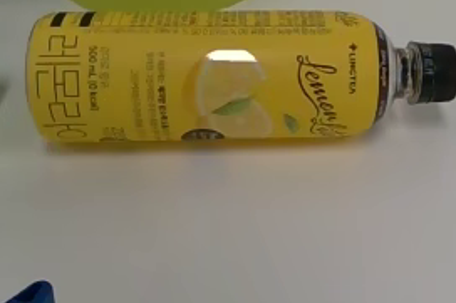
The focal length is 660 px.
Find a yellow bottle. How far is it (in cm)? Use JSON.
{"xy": [242, 74], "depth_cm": 30.0}
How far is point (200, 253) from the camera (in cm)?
27.3
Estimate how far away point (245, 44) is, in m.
0.303
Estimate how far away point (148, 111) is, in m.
0.302
